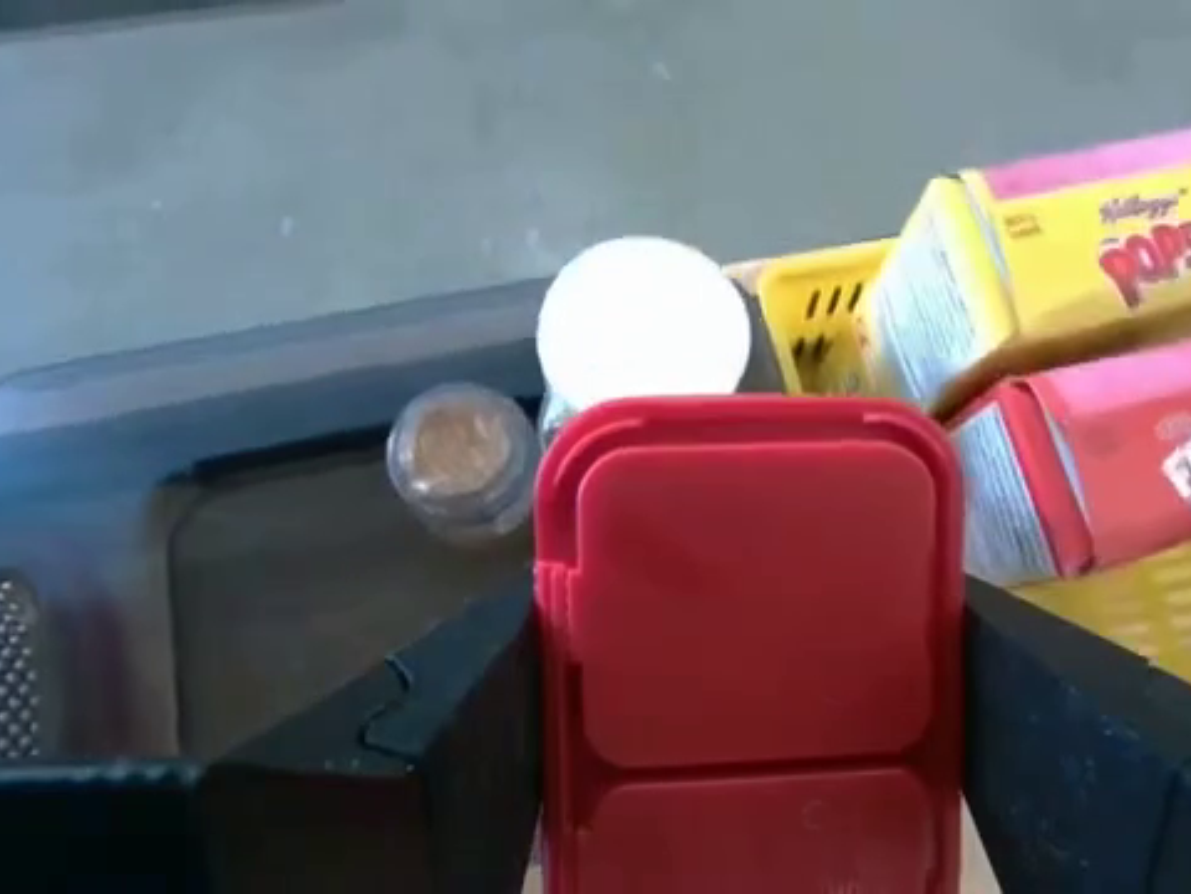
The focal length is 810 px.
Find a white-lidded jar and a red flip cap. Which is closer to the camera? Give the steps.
White-lidded jar: at (643, 324), depth ≈ 16.6 cm
Red flip cap: at (748, 517), depth ≈ 8.4 cm
Depths: 8.4 < 16.6
Answer: red flip cap
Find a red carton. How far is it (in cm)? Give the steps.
Position in the image: (1184, 438)
Opposite edges: (1142, 352), (1189, 537)
Size in pixels = √((1189 − 1142)² + (537 − 352)²) = 191 px
True size ≈ 3.7 cm
Depth = focal length × true size / size in pixels = 810 × 3.7 / 191 = 15.7 cm
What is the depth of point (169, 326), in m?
1.137
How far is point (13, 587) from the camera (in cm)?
19.8
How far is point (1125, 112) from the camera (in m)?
1.362
